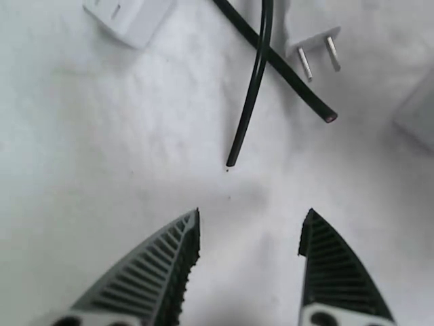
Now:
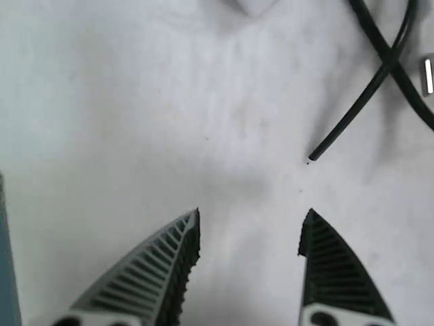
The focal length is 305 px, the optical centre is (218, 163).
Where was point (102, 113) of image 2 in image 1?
[36, 172]
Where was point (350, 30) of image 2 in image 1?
[231, 36]
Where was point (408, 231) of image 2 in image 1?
[335, 210]
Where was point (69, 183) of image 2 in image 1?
[26, 245]
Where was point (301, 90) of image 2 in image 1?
[203, 104]
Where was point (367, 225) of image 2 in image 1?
[297, 215]
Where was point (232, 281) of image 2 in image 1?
[193, 300]
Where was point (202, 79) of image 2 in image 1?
[114, 117]
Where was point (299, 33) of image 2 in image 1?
[186, 52]
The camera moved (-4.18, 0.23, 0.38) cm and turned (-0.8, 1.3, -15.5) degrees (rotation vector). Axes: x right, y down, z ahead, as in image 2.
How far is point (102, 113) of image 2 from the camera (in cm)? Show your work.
Same point in image 1: (36, 172)
Lens distortion: small
Corrected for the turn = (36, 172) rotated by (0.8, -1.3, 15.5) degrees = (31, 117)
Disparity in x = 31 − 102 = -71 px
Pixels from centre = 31 − 218 = -187 px
Depth = (focal length × move right − pixels from centre × move ahead) / disparity = (305 × (-4.18) − (-187) × 0.38) / (-71) = (-1274.9 − (-71.06)) / (-71) = -1203.84 / (-71) = 17.0 cm
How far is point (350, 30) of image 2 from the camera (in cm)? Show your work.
Same point in image 1: (231, 36)
Lens distortion: small
Corrected for the turn = (231, 36) rotated by (0.8, -1.3, 15.5) degrees = (258, 38)
Disparity in x = 258 − 350 = -92 px
Pixels from centre = 258 − 218 = 40 px
Depth = (focal length × move right − pixels from centre × move ahead) / disparity = (305 × (-4.18) − 40 × 0.38) / (-92) = (-1274.9 − 15.2) / (-92) = -1290.1 / (-92) = 14.0 cm
